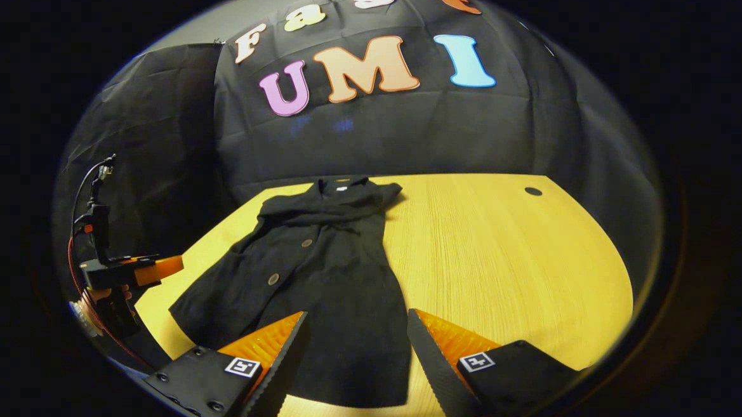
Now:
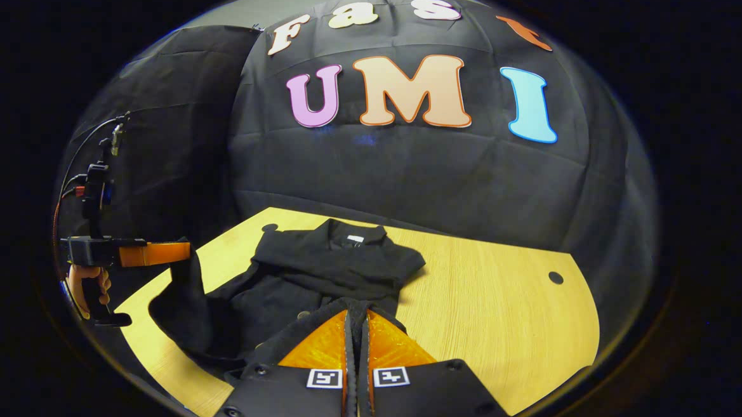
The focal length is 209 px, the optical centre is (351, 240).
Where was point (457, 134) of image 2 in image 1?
[410, 95]
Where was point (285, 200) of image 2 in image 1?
[279, 182]
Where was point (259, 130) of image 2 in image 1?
[242, 128]
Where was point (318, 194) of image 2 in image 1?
[307, 171]
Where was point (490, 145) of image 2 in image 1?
[440, 97]
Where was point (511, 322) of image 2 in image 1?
[491, 215]
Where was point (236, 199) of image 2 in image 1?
[233, 195]
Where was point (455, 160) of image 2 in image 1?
[414, 116]
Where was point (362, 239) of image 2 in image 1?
[348, 187]
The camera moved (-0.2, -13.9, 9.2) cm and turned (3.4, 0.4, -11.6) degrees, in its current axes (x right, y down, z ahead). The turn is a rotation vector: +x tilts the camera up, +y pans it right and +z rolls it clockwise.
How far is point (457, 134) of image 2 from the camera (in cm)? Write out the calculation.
Same point in image 1: (410, 95)
Lens distortion: too large to triangulate
Depth by eye: about 49.3 cm
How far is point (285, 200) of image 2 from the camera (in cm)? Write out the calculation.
Same point in image 1: (279, 182)
Lens distortion: too large to triangulate
Depth by eye: about 94.3 cm
